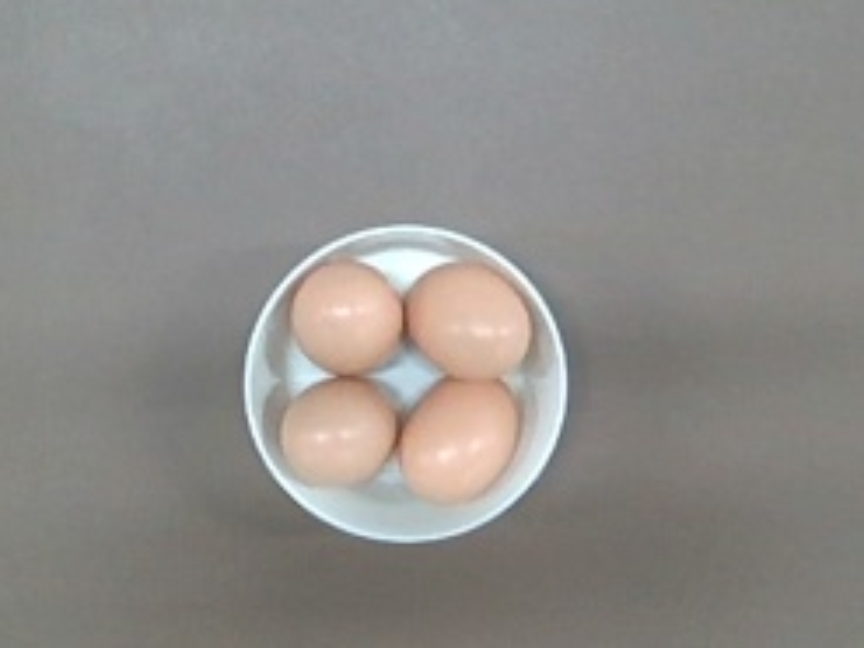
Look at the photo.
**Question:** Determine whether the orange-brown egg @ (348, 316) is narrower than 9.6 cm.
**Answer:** yes

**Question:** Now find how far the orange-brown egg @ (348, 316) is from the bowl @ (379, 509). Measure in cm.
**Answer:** 7.8 cm

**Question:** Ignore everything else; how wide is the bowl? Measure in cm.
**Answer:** 12.0 cm

